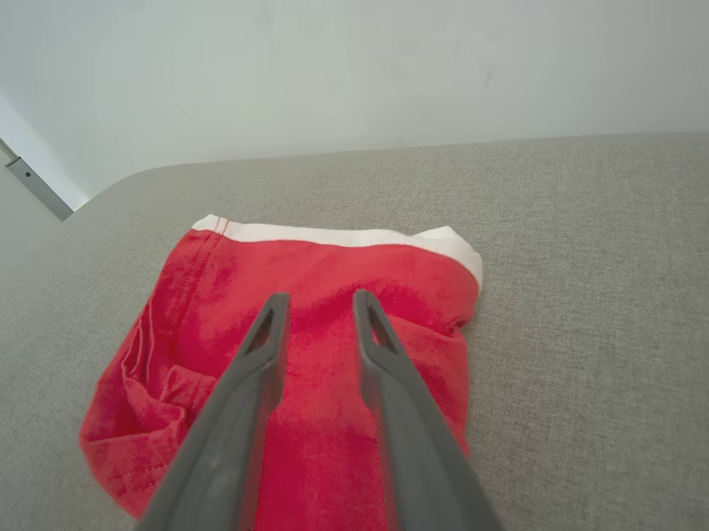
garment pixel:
column 334, row 266
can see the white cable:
0
